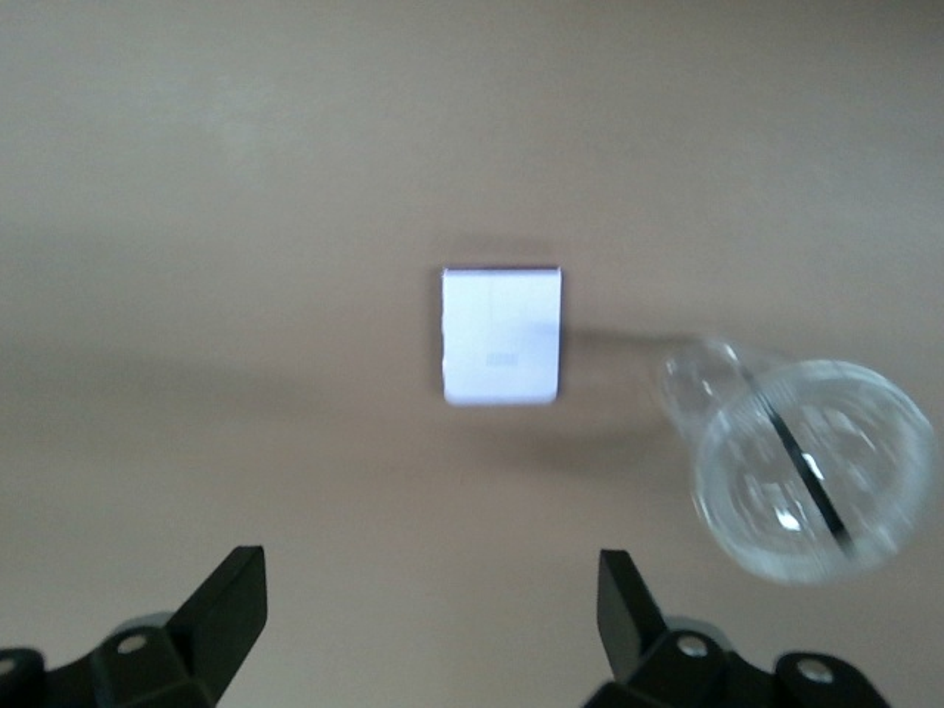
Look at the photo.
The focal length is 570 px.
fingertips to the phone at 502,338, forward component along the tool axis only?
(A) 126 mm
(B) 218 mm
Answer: B
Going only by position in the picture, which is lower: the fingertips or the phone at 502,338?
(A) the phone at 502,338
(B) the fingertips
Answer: B
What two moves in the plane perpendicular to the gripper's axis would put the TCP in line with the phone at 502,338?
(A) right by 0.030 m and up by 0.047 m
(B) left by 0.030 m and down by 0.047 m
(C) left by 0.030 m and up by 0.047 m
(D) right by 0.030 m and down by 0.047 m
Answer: A
